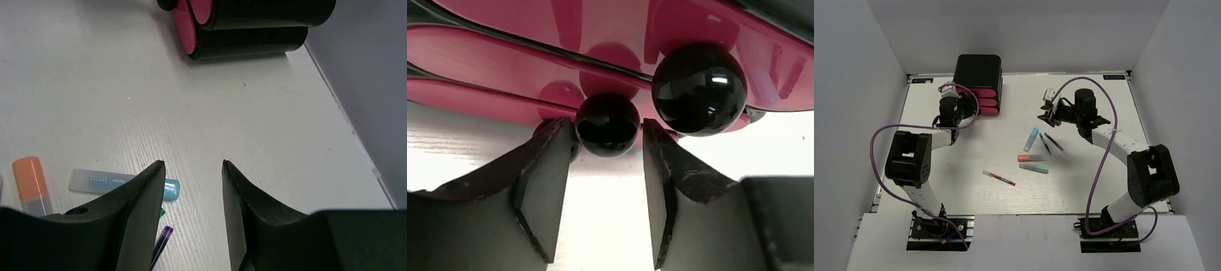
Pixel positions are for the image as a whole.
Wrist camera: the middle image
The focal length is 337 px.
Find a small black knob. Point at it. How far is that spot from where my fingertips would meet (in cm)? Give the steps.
Where the fingertips would meet: at (605, 125), depth ≈ 14.9 cm
Small black knob: at (608, 123), depth ≈ 14.5 cm
Ahead = object depth − fingertip depth = 14.5 − 14.9 = -0.4 cm
Right of the fingertips ≈ 0.1 cm
Down from the fingertips ≈ -0.1 cm
Total distance = √(ahead² + right² + down²) = √((-0.4)² + 0.1² + (-0.1)²) = 0.4 cm
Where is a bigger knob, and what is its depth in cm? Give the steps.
Pixel: (700, 89)
Opposite edges: (674, 52), (725, 129)
Span in the image = √((725 − 674)² + (129 − 52)²) = 92 px
Physical span ≈ 3.0 cm
Depth = focal length × physical span ÷ span in the image = 337 × 3.0 ÷ 92 = 11.0 cm
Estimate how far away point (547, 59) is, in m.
0.123
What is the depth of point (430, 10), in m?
0.097
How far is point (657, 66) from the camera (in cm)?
12.4
